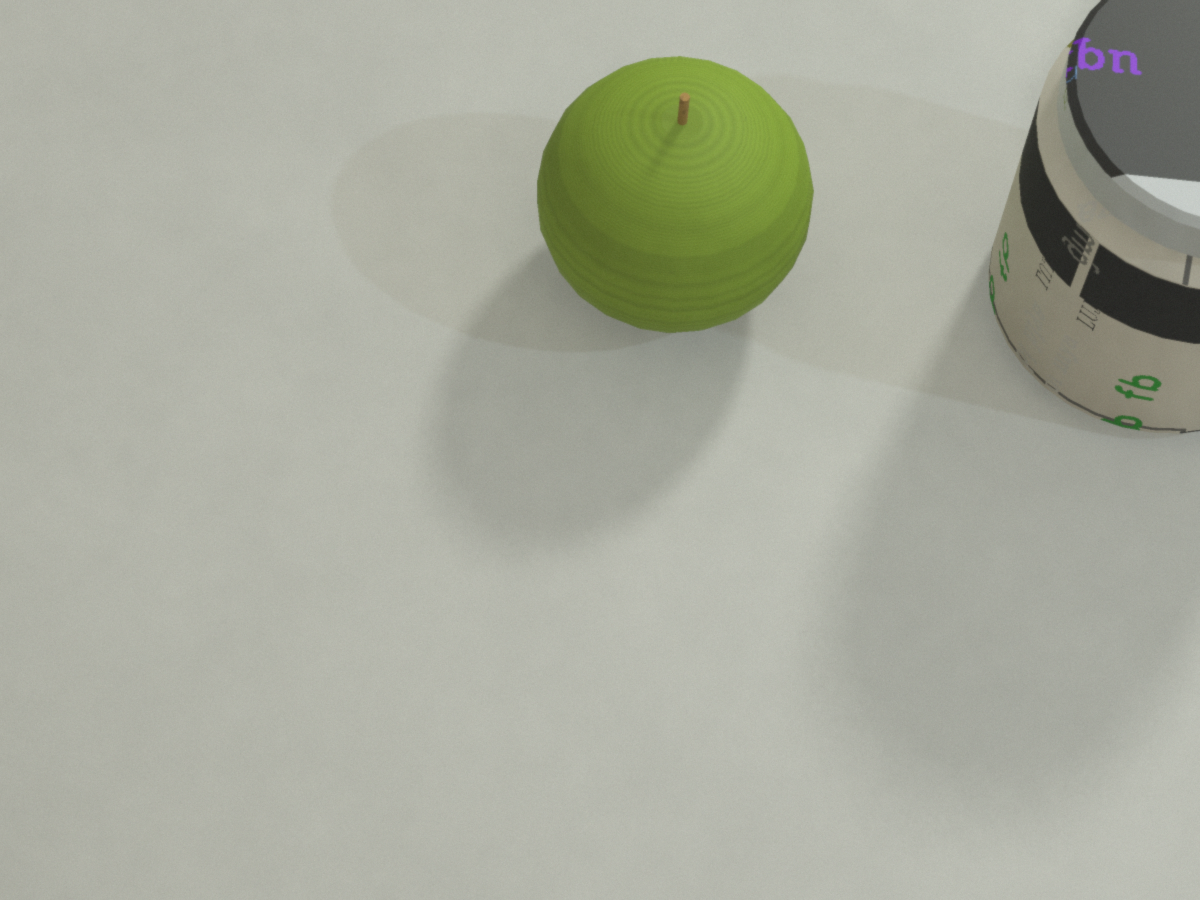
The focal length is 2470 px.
The photo places point x=1104, y=467 at a depth of 0.65 m.
The photo places point x=725, y=530 at a depth of 0.64 m.
A straight line from point x=1075, y=15 to point x=995, y=453 would be 0.15 m long.
